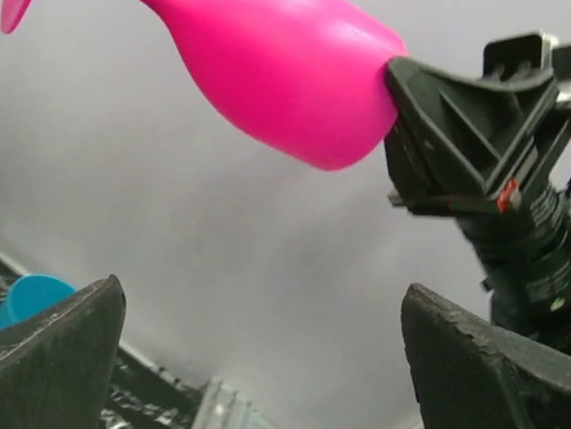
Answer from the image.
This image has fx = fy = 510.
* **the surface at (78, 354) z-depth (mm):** 113
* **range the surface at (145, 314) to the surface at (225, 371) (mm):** 150
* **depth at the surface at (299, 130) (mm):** 236
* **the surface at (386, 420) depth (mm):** 761
